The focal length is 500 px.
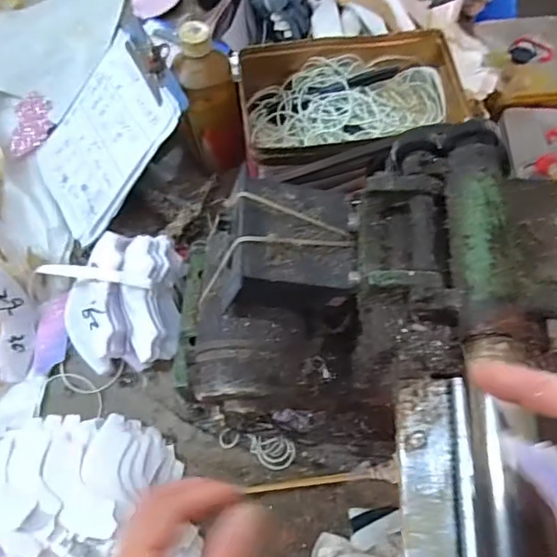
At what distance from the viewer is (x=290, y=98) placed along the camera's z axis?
54.7 cm

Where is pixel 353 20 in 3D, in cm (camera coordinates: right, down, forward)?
(9.1, -31.0, 60.3)

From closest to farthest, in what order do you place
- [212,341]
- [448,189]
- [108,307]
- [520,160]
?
[448,189] < [212,341] < [108,307] < [520,160]

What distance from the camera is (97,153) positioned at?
0.570 metres

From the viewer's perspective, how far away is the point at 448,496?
287 millimetres

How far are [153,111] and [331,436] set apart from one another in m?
0.379

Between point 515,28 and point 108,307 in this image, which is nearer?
point 108,307

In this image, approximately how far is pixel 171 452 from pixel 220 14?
56.9 cm

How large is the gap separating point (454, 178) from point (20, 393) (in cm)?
46.8

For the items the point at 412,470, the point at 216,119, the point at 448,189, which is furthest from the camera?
the point at 216,119

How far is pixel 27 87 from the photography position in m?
0.680

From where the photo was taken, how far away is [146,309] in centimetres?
49.1

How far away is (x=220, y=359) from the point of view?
1.250ft

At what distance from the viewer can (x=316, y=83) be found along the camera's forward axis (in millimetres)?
552

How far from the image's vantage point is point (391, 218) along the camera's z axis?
35.5 centimetres

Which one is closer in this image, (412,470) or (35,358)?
(412,470)

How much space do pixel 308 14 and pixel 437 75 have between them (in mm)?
190

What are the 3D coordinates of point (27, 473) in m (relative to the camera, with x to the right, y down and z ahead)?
(-0.228, 0.177, 0.456)

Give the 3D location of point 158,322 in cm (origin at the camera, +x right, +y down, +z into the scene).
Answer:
(-11.8, 4.3, 49.4)

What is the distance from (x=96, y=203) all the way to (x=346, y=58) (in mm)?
324

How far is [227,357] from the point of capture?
38.0 centimetres

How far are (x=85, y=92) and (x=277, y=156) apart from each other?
26.4 cm
